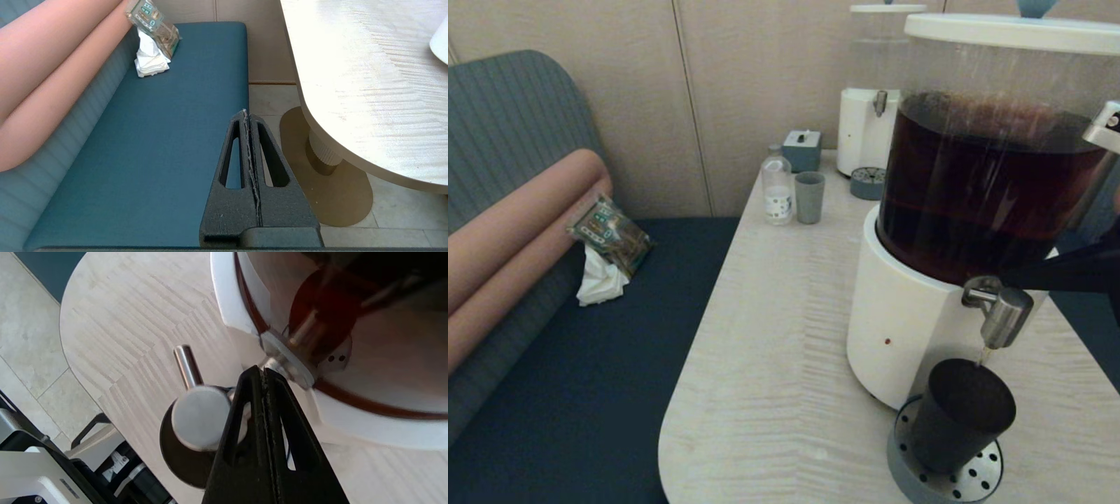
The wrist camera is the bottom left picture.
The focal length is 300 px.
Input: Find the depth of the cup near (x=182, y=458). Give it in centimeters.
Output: 20.9
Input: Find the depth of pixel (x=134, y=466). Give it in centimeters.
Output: 97.3
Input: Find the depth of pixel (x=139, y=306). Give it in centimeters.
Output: 42.5
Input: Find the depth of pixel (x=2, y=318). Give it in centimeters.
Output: 147.2
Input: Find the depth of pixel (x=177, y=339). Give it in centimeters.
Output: 40.5
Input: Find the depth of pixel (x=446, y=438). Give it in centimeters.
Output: 13.1
